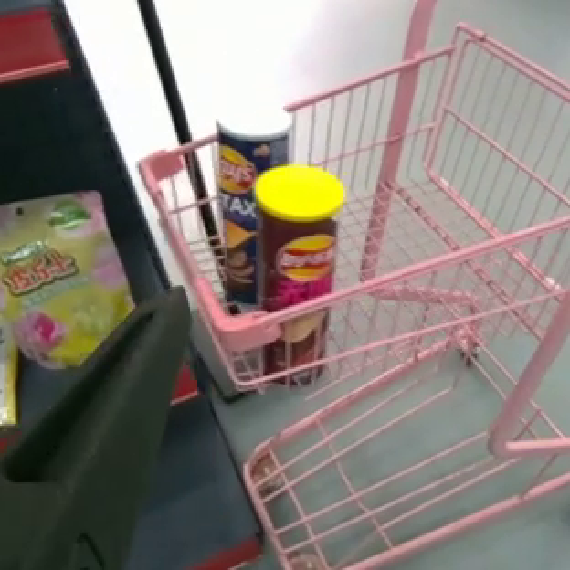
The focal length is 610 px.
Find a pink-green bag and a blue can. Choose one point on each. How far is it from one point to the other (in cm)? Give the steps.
Pink-green bag: pixel (44, 274), depth ≈ 67.7 cm
Blue can: pixel (245, 165), depth ≈ 55.6 cm
Difference across the image ≈ 26.4 cm
Depth difference = 67.7 - 55.6 = 12.1 cm
Distance = √(difference across the image² + depth difference²) = √(26.4² + 12.1²) = 29.0 cm
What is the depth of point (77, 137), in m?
0.800
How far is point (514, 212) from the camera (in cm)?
177.9
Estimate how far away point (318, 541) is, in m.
1.075
